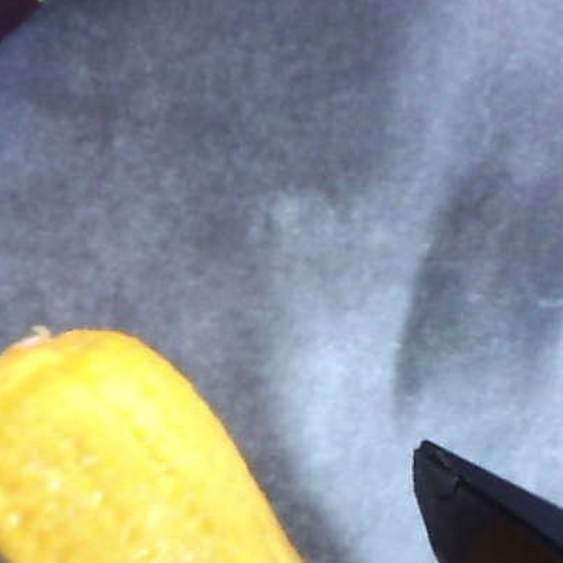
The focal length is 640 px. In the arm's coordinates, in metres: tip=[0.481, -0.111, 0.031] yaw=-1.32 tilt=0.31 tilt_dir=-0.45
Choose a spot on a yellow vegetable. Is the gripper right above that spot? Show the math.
Yellow vegetable: pixel (148, 533)
Spot straight below the gripper: (199, 465)
Error right in the image ≈ -0.014 m
Error up in the image ≈ -0.003 m
Image right, in the arm's axes = (cos(yaw), sin(yaw)) = (cos(-1.32), sin(-1.32)) = (0.248, -0.969)
Image up, in the arm's axes = (-sin(yaw), cos(yaw)) = (0.969, 0.248)
Move = error right × image right + error up × image up = -0.014 × (0.248, -0.969) + (-0.003) × (0.969, 0.248) = (-0.006, 0.013) m
Goal = tip + move = (0.481, -0.111) + (-0.006, 0.013) = (0.475, -0.098) m
Length of the move = √((-0.006)² + 0.013²) = 0.014 m
Lined up (within 0.02 m)? 0.014 < 0.02, so yes
